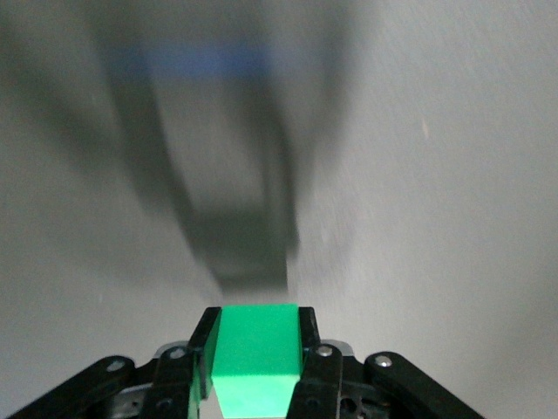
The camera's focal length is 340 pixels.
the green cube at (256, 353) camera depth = 13cm
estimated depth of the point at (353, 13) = 11cm
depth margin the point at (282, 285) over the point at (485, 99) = 6cm
